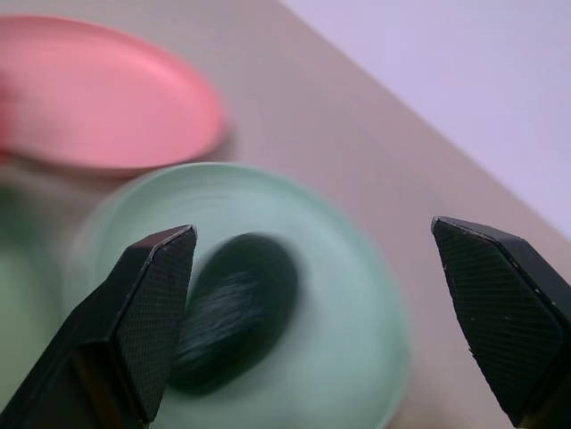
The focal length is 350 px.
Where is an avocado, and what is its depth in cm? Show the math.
Position in the image: (230, 310)
Opposite edges: (209, 393), (266, 237)
Size in the image = √((266 − 209)² + (393 − 237)²) = 166 px
True size ≈ 8.0 cm
Depth = focal length × true size ÷ size in the image = 350 × 8.0 ÷ 166 = 16.9 cm
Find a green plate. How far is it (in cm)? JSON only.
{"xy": [357, 314], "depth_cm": 23.1}
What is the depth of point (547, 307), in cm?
6.1
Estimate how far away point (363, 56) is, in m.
0.634
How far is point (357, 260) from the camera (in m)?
0.262
